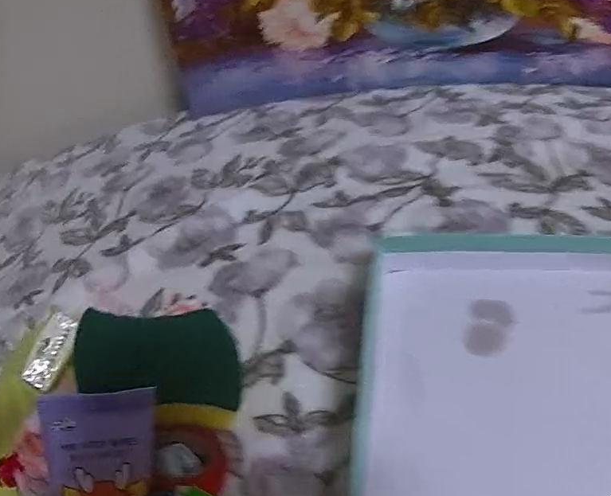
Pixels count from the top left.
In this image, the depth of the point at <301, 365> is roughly 29 centimeters.
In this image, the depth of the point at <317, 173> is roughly 43 centimeters.
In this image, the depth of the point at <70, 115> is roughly 67 centimeters.
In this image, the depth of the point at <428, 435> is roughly 24 centimeters.
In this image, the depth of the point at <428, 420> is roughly 24 centimeters.
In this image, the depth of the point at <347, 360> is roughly 29 centimeters.
